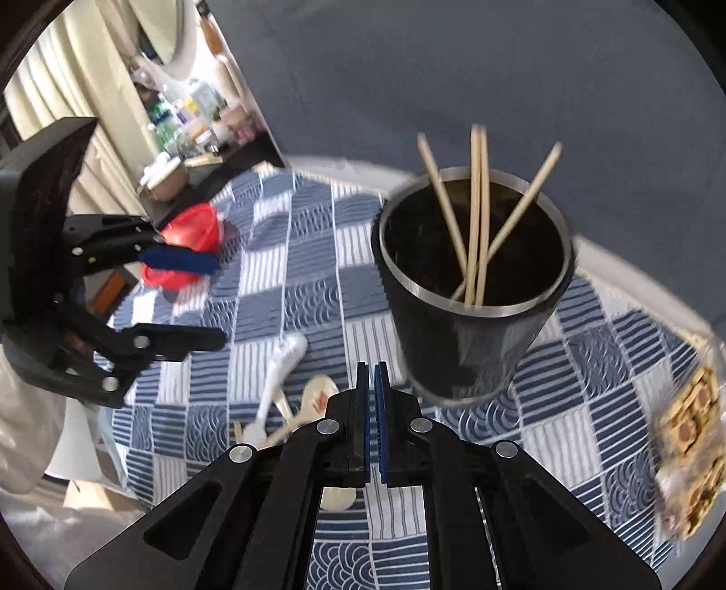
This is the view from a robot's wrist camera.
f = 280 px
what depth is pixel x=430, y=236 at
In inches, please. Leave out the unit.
7.0
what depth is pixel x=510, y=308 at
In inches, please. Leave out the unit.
3.9
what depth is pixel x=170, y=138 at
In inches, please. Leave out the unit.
28.4
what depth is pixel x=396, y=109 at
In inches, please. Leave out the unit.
12.4
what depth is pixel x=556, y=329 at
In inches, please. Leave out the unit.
9.2
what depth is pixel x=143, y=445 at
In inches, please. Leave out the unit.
10.6
